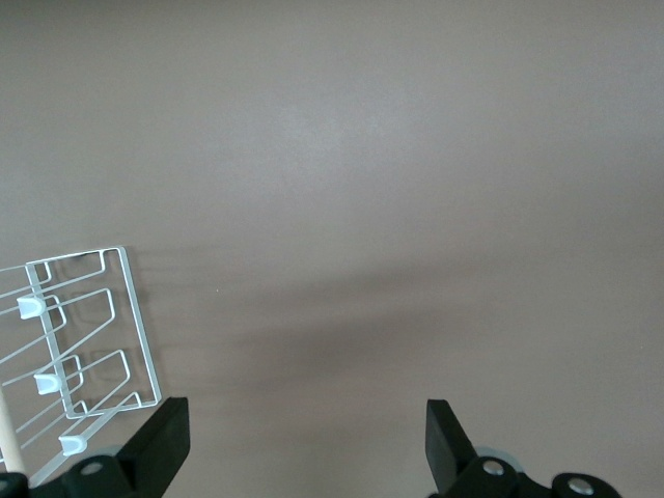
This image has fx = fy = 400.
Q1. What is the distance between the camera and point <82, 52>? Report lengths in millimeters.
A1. Depth: 502 millimeters.

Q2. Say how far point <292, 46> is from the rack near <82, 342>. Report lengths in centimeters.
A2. Straight line: 47.9 centimeters.

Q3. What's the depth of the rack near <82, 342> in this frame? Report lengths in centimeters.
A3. About 54.2 centimeters from the camera.

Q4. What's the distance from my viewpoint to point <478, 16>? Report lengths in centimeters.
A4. 48.7 centimeters from the camera.

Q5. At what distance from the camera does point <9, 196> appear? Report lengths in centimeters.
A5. It's roughly 52.9 centimeters from the lens.

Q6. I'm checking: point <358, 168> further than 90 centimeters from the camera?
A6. no

